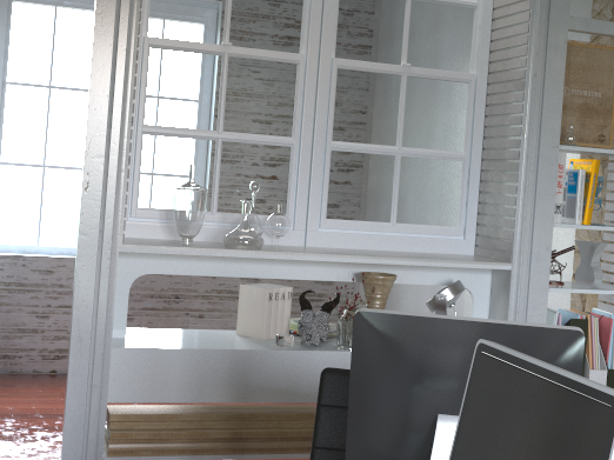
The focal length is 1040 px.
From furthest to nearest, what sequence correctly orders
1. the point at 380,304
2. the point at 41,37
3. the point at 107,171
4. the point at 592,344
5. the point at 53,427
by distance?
the point at 41,37
the point at 53,427
the point at 592,344
the point at 380,304
the point at 107,171

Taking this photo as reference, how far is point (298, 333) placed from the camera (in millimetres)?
4097

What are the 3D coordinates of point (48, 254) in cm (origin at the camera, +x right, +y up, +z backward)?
(-177, -17, -731)

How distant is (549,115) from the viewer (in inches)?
157

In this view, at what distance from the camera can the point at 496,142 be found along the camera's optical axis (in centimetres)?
416

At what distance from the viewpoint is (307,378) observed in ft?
12.5

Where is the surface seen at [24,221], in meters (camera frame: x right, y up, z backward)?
(-1.94, 0.06, -7.28)

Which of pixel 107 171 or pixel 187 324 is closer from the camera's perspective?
pixel 107 171

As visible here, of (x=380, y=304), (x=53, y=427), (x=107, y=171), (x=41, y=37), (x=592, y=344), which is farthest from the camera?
(x=41, y=37)

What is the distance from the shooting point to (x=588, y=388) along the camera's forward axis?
5.05 feet

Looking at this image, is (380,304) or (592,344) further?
(592,344)

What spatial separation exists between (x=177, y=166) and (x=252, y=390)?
890 millimetres

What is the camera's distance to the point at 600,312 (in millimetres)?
4312

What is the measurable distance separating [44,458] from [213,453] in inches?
72.8

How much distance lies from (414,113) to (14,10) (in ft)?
12.9

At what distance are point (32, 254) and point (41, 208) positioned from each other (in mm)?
321

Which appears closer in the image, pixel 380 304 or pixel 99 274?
pixel 99 274

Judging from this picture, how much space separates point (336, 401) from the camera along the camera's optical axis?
10.3 ft

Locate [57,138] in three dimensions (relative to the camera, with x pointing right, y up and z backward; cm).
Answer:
(-172, 64, -729)

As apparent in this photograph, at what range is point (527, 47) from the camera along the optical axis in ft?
13.0

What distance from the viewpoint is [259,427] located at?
3764mm

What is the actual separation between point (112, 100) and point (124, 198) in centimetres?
33

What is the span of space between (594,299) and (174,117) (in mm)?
2078
